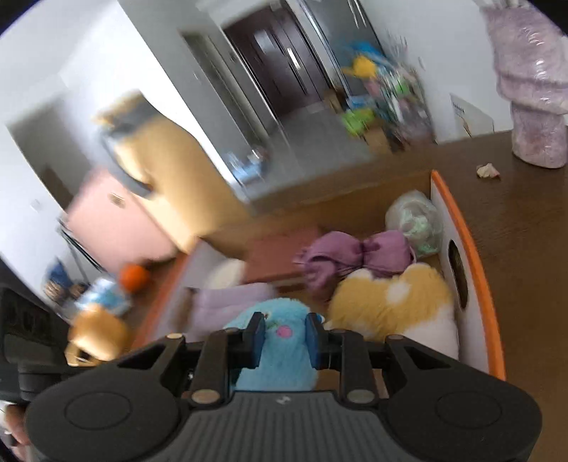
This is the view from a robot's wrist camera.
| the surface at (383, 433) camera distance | 45mm. |
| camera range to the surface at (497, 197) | 249mm. |
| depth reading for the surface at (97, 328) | 376mm. |
